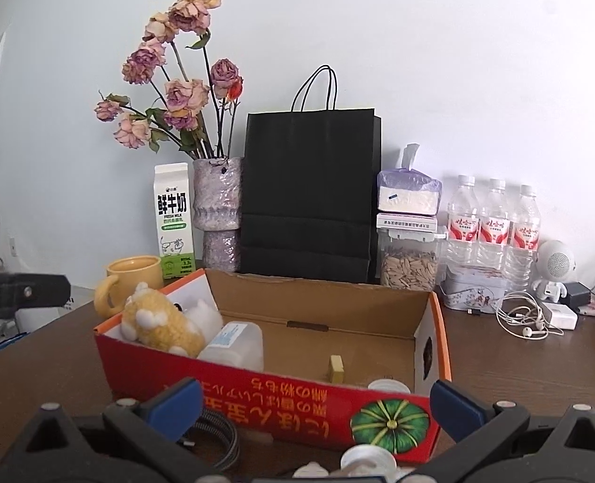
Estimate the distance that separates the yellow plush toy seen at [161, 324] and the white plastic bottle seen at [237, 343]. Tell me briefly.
0.089 m or so.
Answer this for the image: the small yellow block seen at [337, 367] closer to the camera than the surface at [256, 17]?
Yes.
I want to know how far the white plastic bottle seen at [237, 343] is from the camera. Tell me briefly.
0.299 m, roughly.
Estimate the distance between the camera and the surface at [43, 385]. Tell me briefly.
The depth is 0.312 m.
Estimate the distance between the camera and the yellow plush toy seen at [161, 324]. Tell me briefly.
Looks like 0.329 m.
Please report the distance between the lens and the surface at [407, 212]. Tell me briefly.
Approximately 0.554 m.
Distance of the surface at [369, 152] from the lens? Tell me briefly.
Approximately 0.574 m.
